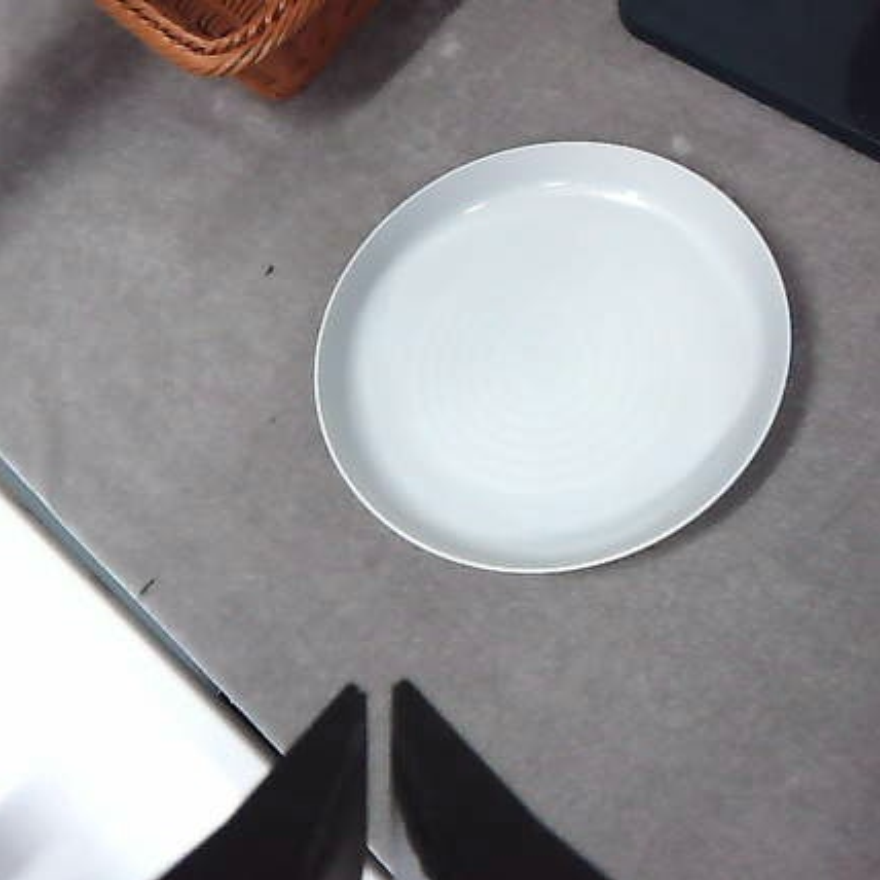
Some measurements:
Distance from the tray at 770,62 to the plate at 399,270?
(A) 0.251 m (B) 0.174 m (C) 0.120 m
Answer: (B) 0.174 m
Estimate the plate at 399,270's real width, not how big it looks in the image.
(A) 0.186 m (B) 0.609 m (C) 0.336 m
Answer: (A) 0.186 m
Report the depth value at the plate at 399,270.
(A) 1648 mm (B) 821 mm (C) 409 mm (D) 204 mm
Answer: (C) 409 mm
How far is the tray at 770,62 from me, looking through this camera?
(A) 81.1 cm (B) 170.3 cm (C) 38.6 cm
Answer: (C) 38.6 cm
